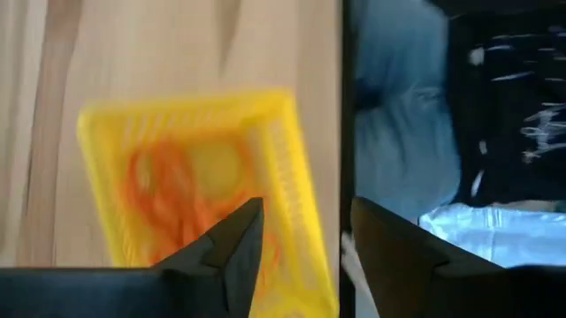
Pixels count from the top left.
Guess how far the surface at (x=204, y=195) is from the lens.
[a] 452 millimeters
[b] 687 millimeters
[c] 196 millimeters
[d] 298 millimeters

c

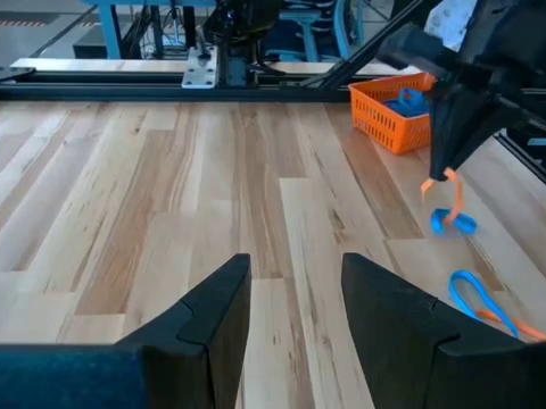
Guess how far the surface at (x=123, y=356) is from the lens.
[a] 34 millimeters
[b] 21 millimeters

a

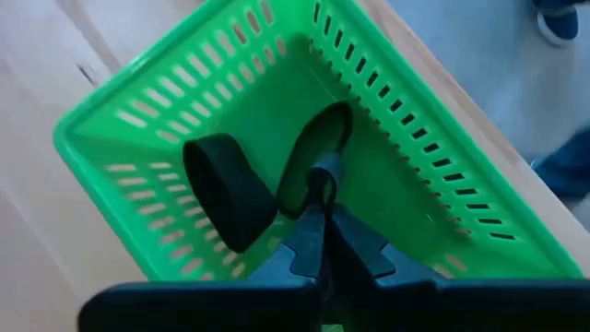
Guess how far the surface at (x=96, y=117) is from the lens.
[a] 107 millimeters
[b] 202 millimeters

a

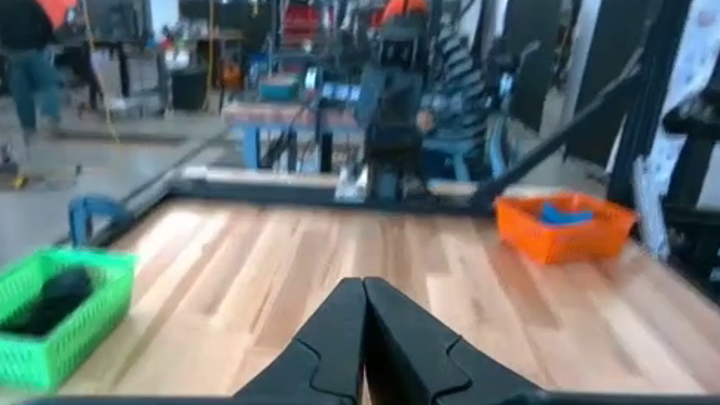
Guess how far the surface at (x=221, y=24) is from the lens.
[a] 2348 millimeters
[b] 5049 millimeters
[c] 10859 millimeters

b

